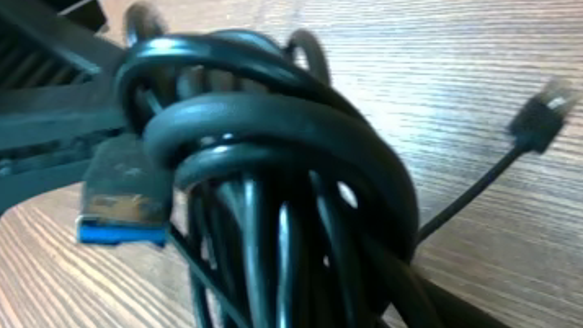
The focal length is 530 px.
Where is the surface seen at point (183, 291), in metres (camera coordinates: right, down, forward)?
(-0.062, 0.074, 0.306)

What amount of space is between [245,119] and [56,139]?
0.059m

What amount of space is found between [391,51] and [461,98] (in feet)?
0.179

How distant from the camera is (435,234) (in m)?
0.213

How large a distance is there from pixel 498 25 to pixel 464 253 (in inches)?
4.14

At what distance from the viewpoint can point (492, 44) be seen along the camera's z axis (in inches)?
9.15

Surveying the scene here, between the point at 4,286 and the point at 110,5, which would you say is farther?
the point at 110,5

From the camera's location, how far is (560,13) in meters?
0.217

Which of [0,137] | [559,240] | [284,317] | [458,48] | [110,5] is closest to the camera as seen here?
[284,317]

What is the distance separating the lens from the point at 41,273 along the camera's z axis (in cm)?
43.3

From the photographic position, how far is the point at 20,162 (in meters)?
0.119

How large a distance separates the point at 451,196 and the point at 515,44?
2.80 inches

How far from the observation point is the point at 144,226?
9.9cm

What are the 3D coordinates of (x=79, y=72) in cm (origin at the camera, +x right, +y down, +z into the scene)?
(-4.6, -2.0, 12.2)

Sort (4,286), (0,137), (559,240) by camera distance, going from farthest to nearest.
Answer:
(4,286) → (559,240) → (0,137)

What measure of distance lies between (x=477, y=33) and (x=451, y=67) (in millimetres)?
19

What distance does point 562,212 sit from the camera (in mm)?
183

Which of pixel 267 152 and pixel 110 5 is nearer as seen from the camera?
pixel 267 152

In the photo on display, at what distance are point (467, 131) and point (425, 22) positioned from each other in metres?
0.070

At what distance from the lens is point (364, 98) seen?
0.891 feet

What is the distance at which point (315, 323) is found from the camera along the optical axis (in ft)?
0.236

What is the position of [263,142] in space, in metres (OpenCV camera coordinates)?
(-0.004, -0.003, 0.075)
